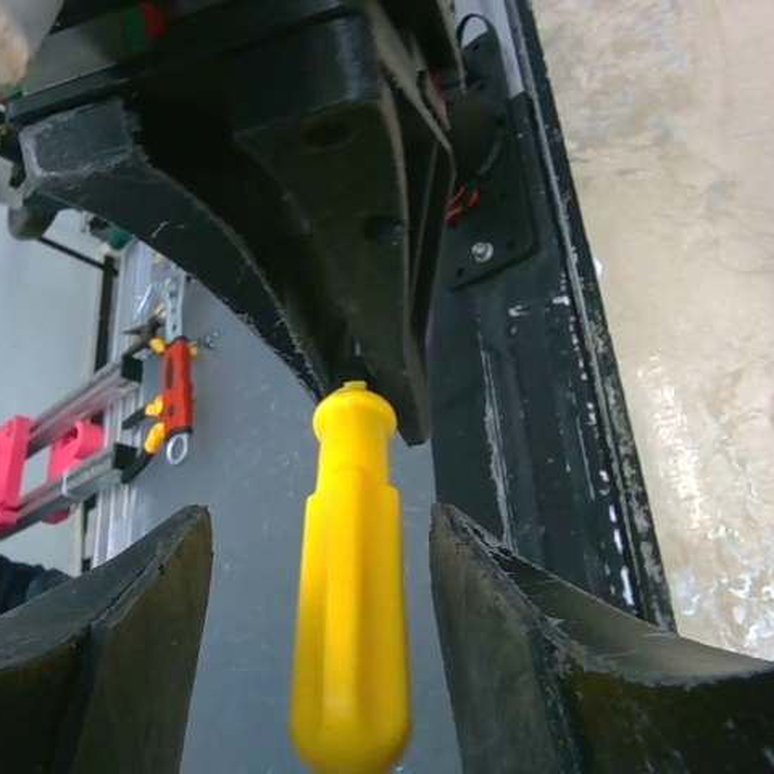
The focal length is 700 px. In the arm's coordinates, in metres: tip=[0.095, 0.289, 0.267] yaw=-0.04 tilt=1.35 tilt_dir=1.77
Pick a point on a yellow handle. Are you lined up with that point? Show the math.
Yellow handle: at (349, 700)
Where the gripper would land if it went straight down: (735, 620)
Offset right in the image ≈ 0.031 m (as if seen from straight overhead; perspective puts the point's pixel left of the landing spot)
Offset up in the image ≈ -0.036 m
Image right, in the arm's axes = (cos(yaw), sin(yaw)) = (cos(-0.04), sin(-0.04)) = (0.999, -0.040)
Image up, in the arm's axes = (-sin(yaw), cos(yaw)) = (0.040, 0.999)
Move = offset right * image right + offset up * image up = 0.031 * (0.999, -0.040) + (-0.036) * (0.040, 0.999) = (0.030, -0.037) m
New position = tip + move = (0.095, 0.289) + (0.030, -0.037) = (0.125, 0.252) m
Distance to move = sqrt(0.030^2 + (-0.037)^2) = 0.048 m
Lined up (within 0.02 m)? 0.048 >= 0.02, so no
